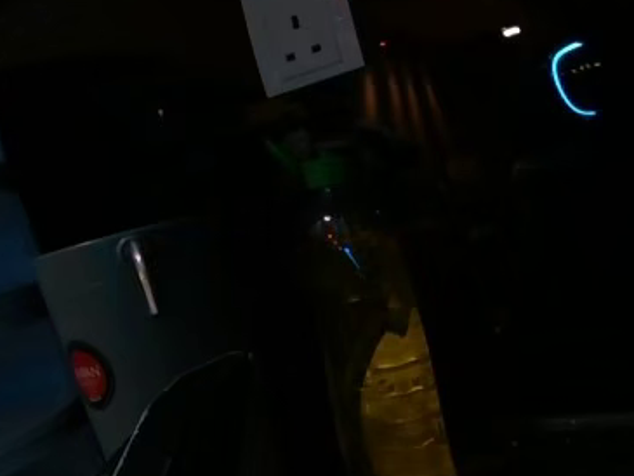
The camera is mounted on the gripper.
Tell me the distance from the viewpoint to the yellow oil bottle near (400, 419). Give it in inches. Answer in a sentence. The distance between the lens and the yellow oil bottle near (400, 419) is 17.3 in.
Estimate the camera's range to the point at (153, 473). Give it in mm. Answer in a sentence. From the viewpoint of this photo, the point at (153, 473) is 75 mm away.
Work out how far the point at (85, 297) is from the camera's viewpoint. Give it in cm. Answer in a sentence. The point at (85, 297) is at a depth of 45.7 cm.
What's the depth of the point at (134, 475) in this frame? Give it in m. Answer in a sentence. The point at (134, 475) is at a depth of 0.075 m.
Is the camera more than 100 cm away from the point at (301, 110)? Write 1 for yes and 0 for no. 0
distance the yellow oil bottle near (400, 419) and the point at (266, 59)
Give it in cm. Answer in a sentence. The Euclidean distance from the yellow oil bottle near (400, 419) to the point at (266, 59) measures 26.7 cm.
